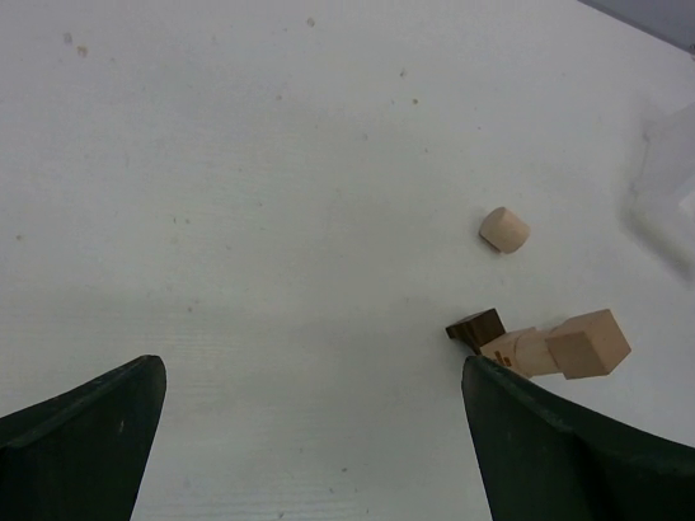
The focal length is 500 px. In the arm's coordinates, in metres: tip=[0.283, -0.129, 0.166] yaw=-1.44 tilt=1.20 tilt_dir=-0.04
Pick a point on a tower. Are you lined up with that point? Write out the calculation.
Tower: pixel (591, 345)
Where the gripper would land if lowered vertically: (206, 432)
Gap right in the picture ~ 0.195 m
Gap up in the picture ~ 0.047 m
Picture right, in the arm's axes = (cos(yaw), sin(yaw)) = (cos(-1.44), sin(-1.44)) = (0.130, -0.991)
Picture up, in the arm's axes = (-sin(yaw), cos(yaw)) = (0.991, 0.130)
Move = gap right * picture right + gap up * picture up = 0.195 * (0.130, -0.991) + 0.047 * (0.991, 0.130) = (0.072, -0.187) m
Target = tip + move = (0.283, -0.129) + (0.072, -0.187) = (0.355, -0.316) m
Distance to move = sqrt(0.072**2 + (-0.187)**2) = 0.200 m
Lined up (within 0.02 m)? 0.200 >= 0.02, so no
